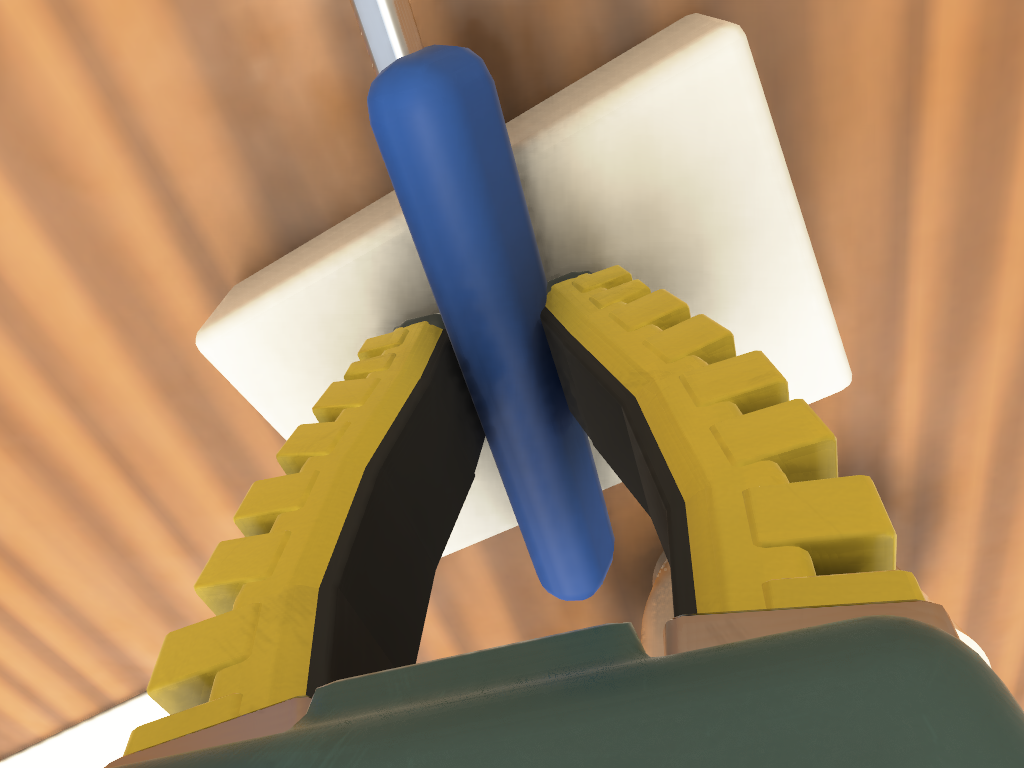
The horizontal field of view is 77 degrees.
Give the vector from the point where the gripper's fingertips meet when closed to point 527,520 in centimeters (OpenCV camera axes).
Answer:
(0.4, 3.6, 0.8)

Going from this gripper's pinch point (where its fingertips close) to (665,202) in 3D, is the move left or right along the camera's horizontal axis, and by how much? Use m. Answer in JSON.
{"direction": "right", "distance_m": 0.031}

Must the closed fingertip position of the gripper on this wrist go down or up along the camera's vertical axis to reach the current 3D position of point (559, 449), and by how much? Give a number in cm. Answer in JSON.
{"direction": "down", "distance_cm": 1.9}

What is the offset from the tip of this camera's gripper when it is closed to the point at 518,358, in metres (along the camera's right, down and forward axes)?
(0.001, 0.000, -0.017)

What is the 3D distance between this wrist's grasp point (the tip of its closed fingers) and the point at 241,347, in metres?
0.060

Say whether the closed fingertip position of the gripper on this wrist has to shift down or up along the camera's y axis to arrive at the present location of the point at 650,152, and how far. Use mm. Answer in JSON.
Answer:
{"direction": "up", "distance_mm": 39}

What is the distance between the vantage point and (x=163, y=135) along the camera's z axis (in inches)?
5.81

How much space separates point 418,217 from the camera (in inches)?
4.34

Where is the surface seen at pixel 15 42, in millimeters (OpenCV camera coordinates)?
(-105, -72, 136)

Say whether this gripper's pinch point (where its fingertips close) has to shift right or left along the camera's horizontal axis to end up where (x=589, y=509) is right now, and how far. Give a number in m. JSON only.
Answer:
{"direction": "right", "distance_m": 0.018}

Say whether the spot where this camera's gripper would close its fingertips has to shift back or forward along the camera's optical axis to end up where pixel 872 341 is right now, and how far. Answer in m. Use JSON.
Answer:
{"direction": "forward", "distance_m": 0.042}

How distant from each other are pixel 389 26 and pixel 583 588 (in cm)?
12.6

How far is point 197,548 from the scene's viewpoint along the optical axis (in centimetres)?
22.1

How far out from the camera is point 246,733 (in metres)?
0.064

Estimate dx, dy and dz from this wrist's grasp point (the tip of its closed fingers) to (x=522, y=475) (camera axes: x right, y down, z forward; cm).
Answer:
(0.2, 2.5, -0.1)

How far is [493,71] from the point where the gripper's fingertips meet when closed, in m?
0.064

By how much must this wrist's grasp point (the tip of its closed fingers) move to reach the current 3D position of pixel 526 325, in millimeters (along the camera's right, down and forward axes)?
(3, -6, -18)

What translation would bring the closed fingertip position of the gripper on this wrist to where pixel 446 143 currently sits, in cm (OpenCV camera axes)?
(-1.0, -3.3, -3.8)
